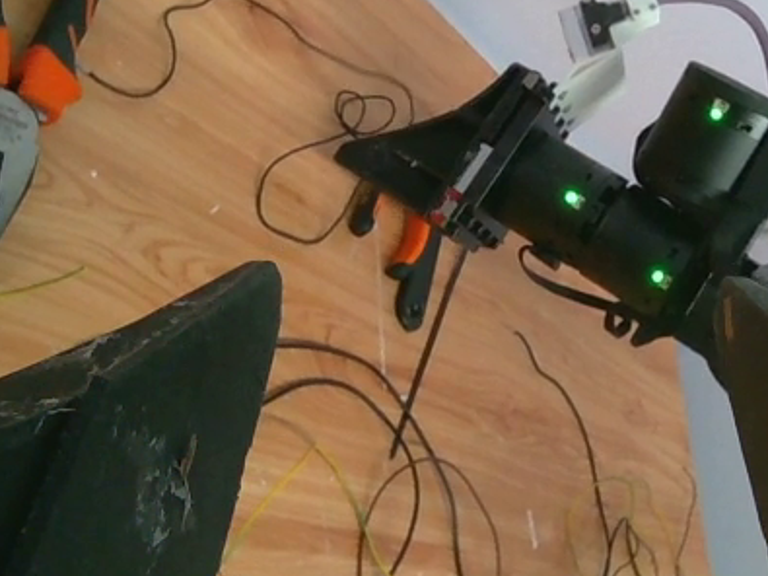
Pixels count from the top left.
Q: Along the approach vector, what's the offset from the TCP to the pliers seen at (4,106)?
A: about 12.3 centimeters
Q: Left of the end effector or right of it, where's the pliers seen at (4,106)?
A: left
